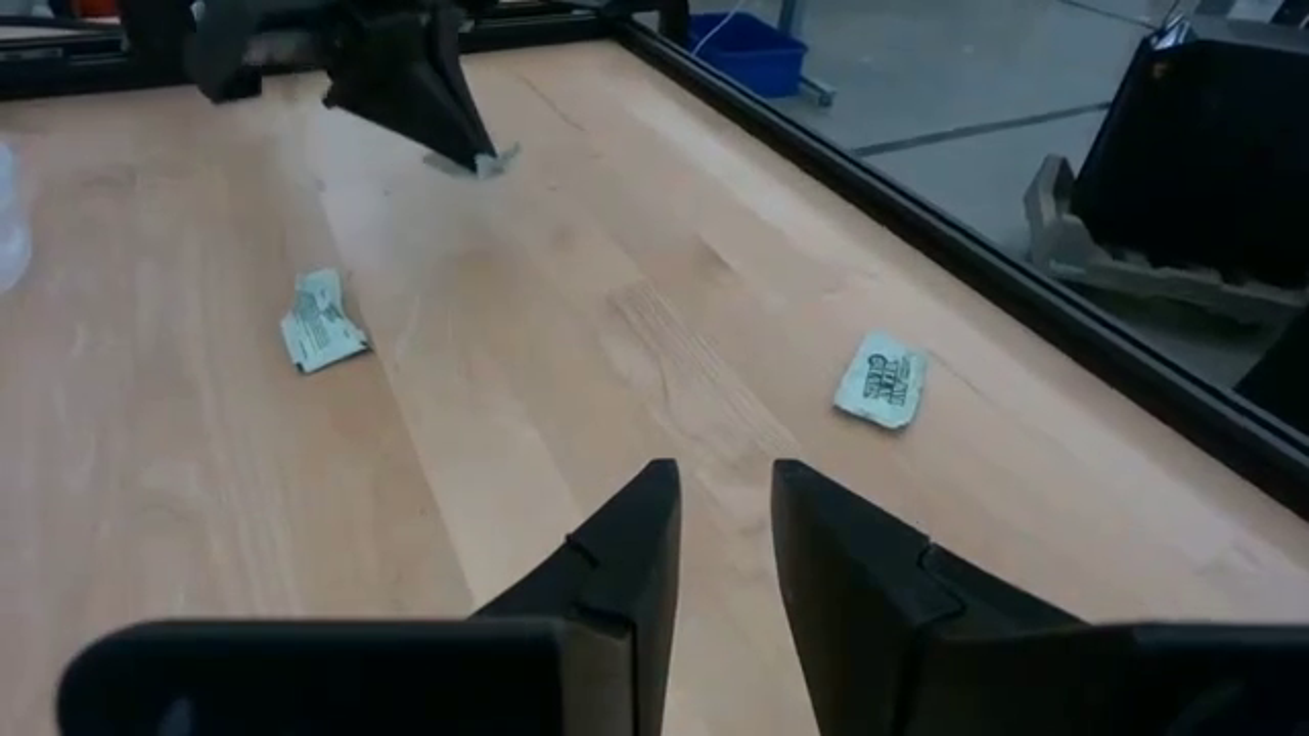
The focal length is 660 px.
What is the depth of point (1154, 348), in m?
0.303
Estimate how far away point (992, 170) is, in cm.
236.0
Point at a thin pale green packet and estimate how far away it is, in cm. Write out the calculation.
Location: (880, 391)
Endpoints: (851, 365), (919, 399)
Apparent size = sqrt((919 - 851)**2 + (399 - 365)**2) = 76 px
Real size ~ 3.3 cm
Distance = focal length * real size / apparent size = 660 * 3.3 / 76 = 28.7 cm
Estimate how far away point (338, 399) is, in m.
0.276
